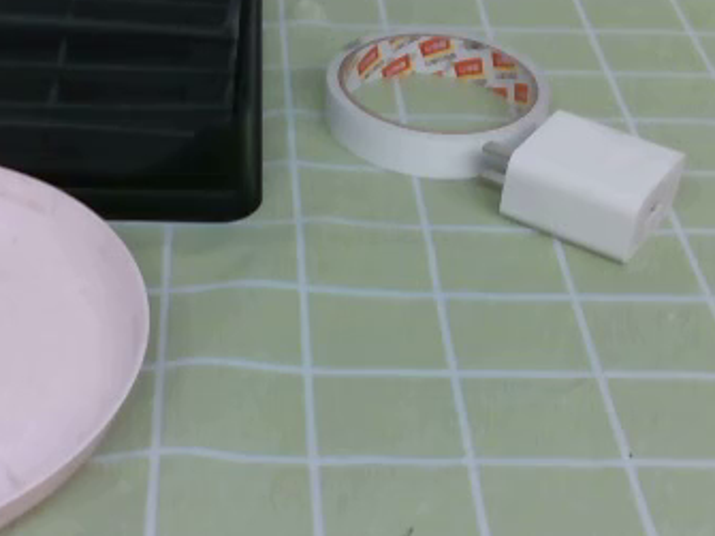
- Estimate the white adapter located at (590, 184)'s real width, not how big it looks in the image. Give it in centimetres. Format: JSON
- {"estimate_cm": 4.6}
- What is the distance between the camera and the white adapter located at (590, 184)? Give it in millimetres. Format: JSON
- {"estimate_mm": 459}
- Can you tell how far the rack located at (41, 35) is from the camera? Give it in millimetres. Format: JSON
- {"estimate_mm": 509}
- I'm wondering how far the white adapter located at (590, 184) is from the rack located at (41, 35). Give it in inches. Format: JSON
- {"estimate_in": 8.6}
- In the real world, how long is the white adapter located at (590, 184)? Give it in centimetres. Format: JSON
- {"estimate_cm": 7.1}
